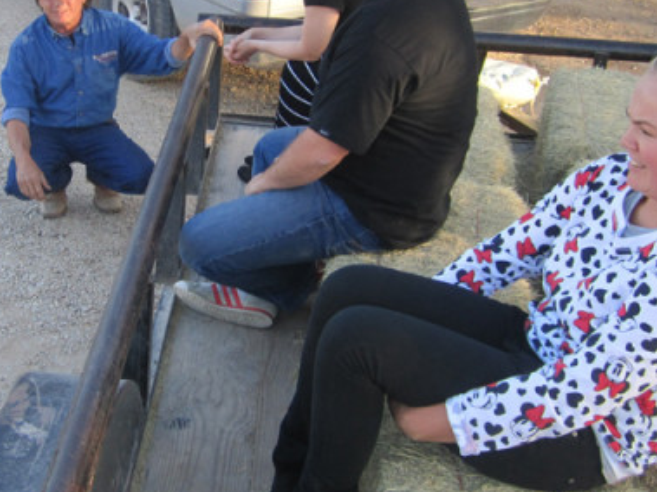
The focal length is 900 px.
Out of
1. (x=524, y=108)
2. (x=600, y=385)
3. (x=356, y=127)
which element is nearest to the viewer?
(x=600, y=385)

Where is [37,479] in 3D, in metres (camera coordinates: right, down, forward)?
(-0.82, 0.66, 2.52)

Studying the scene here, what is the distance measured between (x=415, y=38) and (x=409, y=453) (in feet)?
3.63

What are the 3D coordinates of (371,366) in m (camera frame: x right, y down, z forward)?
(0.09, 0.27, 2.08)

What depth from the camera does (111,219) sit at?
15.6ft

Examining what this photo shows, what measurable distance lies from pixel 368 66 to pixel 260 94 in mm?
3573

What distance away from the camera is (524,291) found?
9.45 ft

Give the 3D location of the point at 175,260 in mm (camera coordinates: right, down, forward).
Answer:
(-530, 51, 3086)

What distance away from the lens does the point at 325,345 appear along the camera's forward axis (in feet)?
6.88

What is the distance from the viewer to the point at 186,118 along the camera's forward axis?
272cm

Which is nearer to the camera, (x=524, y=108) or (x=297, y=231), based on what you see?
(x=297, y=231)

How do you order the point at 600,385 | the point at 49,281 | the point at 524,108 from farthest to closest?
the point at 524,108 > the point at 49,281 > the point at 600,385

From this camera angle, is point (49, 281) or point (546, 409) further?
point (49, 281)

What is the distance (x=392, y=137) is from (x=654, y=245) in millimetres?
934

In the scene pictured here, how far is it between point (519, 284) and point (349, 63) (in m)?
0.92

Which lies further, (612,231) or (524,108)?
(524,108)

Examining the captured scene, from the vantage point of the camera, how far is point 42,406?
107 inches

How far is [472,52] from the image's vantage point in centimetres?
269

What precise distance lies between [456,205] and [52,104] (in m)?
2.12

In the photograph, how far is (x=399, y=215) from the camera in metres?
2.89

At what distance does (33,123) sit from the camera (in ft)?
14.4

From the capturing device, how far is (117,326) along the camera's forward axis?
183cm

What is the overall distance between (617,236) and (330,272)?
2.68 ft
